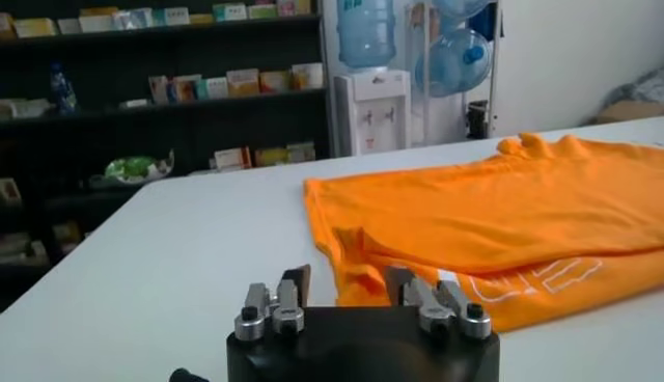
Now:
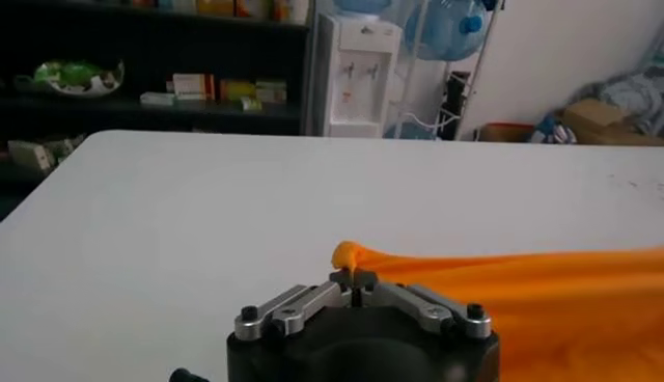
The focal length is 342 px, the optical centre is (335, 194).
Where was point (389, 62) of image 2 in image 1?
[404, 104]
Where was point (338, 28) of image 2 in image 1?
[351, 83]
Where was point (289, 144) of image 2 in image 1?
[311, 167]
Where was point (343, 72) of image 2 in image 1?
[363, 120]
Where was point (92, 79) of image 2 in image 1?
[149, 167]
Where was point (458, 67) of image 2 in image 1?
[474, 98]
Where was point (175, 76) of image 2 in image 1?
[216, 153]
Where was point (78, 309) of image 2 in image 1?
[139, 290]
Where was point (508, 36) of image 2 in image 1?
[517, 60]
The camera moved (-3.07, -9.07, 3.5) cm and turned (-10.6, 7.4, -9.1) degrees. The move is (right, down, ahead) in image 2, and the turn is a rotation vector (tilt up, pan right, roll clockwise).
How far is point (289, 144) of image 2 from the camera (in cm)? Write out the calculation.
Match in image 1: (311, 167)
Lens distortion: small
Corrected for the turn = (311, 167) rotated by (10.6, -7.4, 9.1) degrees = (274, 93)
Disparity in y = 93 - 144 = -51 px
Pixels from centre = 93 - 194 = -101 px
Depth = (focal length · move down - pixels from centre · move ahead) / disparity = (342 · (-9.07) - (-101) · 3.5) / (-51) = (-3101.94 - (-353.5)) / (-51) = -2748.44 / (-51) = 53.9 cm
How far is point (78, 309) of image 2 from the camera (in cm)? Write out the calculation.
Match in image 1: (139, 290)
Lens distortion: small
Corrected for the turn = (139, 290) rotated by (10.6, -7.4, 9.1) degrees = (73, 193)
Disparity in y = 193 - 309 = -116 px
Pixels from centre = 193 - 194 = -1 px
Depth = (focal length · move down - pixels from centre · move ahead) / disparity = (342 · (-9.07) - (-1) · 3.5) / (-116) = (-3101.94 - (-3.5)) / (-116) = -3098.44 / (-116) = 26.7 cm
